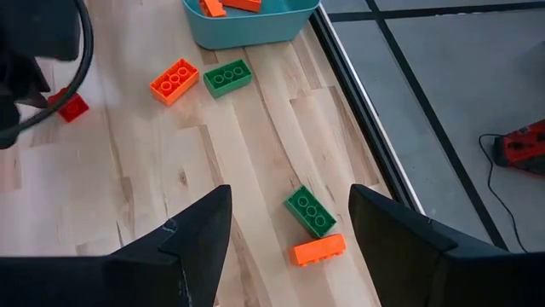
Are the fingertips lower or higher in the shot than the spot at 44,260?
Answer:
higher
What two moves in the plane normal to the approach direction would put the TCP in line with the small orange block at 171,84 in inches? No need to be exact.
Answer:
left 6 in, then up 0 in
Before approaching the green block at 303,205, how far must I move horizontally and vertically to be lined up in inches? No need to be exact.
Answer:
right 1 in, then down 5 in
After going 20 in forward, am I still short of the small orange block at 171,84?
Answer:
nope
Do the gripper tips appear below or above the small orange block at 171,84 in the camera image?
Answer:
below
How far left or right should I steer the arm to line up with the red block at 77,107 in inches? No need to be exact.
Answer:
left 10 in
